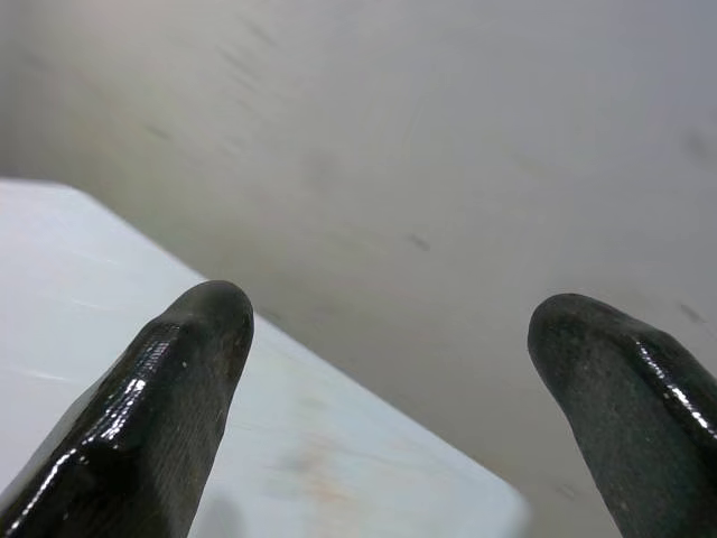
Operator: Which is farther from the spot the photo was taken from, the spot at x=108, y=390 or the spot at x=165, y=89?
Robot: The spot at x=165, y=89.
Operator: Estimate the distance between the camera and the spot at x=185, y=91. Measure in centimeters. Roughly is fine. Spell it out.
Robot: Seventy-seven centimetres.
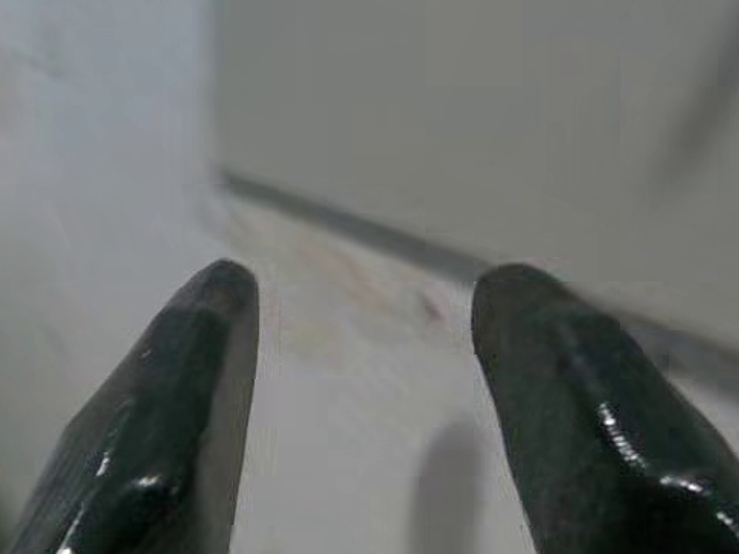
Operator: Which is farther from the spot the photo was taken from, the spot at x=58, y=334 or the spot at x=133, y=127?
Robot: The spot at x=58, y=334.
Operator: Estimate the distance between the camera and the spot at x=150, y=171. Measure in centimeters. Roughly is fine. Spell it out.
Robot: Twenty-five centimetres.
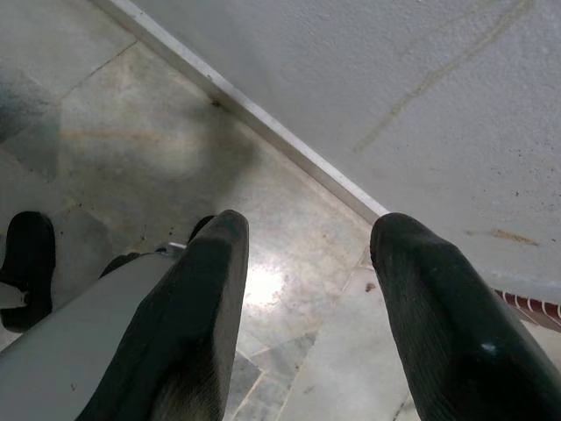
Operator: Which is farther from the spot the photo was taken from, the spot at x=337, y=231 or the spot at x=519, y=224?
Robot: The spot at x=337, y=231.
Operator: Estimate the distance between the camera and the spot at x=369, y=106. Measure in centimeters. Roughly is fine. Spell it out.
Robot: Thirty-four centimetres.
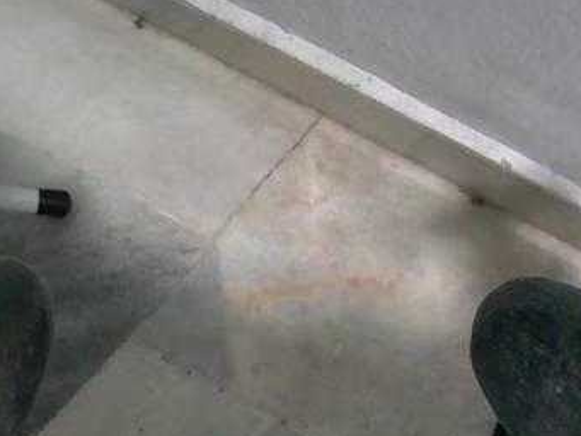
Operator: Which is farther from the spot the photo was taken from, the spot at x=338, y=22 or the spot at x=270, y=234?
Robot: The spot at x=270, y=234.
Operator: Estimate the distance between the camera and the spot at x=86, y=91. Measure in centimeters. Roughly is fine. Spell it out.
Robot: Seventy-two centimetres.
